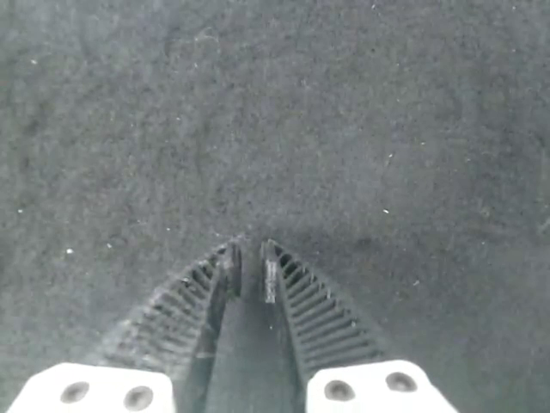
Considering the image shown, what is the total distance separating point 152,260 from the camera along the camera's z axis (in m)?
0.13

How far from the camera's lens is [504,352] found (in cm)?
13.8

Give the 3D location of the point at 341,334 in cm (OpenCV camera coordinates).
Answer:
(1.7, 3.2, 9.5)

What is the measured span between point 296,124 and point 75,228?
86mm

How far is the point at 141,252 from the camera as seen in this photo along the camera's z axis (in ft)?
0.44

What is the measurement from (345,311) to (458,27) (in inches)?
4.62

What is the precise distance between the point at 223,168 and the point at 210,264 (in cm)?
3.9

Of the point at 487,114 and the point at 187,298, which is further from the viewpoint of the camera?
the point at 487,114

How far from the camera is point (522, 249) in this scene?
14.4 centimetres

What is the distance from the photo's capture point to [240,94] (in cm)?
14.2

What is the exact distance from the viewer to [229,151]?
0.14 m

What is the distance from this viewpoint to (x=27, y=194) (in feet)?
0.45

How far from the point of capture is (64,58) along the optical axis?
0.458 feet

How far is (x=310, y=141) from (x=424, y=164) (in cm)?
4.3

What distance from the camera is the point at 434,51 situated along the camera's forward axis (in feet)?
0.48

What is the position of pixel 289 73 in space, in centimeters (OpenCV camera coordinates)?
(0.7, -4.7, 14.4)

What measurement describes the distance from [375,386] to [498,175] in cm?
10.5

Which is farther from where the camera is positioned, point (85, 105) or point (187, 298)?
point (85, 105)

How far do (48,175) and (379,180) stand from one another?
0.386 feet

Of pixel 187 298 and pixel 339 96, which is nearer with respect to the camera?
pixel 187 298

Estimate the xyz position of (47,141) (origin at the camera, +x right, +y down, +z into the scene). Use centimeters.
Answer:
(-7.8, -2.1, 13.7)
